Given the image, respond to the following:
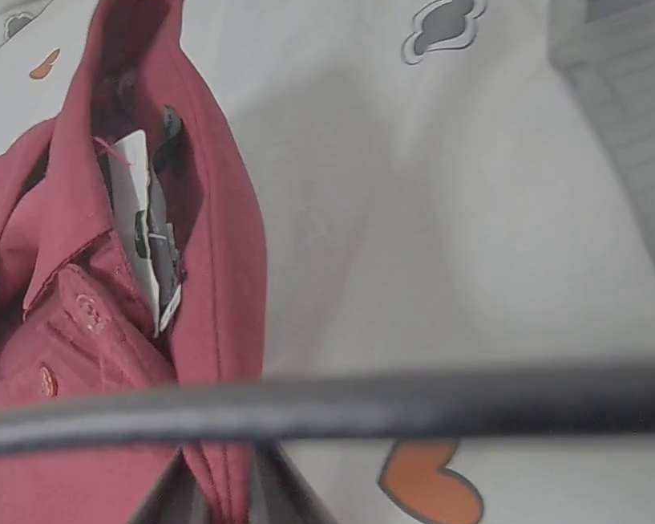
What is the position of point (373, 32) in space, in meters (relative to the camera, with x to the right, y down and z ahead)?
(0.027, -0.115, 0.197)

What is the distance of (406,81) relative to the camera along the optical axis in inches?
7.20

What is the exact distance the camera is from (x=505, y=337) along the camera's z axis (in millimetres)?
145

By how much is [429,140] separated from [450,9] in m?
0.078

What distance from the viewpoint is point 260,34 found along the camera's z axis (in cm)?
22.1

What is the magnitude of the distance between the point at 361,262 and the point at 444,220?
0.036 m

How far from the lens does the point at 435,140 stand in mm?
171

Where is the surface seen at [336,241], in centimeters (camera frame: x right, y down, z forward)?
(0.4, -0.8, 17.1)

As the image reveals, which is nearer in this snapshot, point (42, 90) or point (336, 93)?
point (336, 93)

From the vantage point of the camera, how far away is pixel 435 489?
137 millimetres

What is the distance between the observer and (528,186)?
0.156 meters

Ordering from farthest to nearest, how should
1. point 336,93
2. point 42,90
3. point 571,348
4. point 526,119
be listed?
point 42,90, point 336,93, point 526,119, point 571,348

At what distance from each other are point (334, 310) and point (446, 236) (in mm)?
51

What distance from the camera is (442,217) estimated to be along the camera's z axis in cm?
16.2

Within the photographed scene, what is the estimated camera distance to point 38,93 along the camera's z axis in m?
0.283

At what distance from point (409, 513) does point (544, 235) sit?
108 mm

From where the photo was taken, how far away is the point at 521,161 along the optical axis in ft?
0.522

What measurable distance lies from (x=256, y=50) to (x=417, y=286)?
0.521 ft

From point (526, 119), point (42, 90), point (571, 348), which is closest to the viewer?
point (571, 348)

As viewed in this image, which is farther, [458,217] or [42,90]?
[42,90]

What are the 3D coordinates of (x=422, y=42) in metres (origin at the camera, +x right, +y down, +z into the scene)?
(0.049, -0.103, 0.186)

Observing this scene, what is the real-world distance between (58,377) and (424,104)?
0.673 ft

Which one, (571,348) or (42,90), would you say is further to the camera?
(42,90)
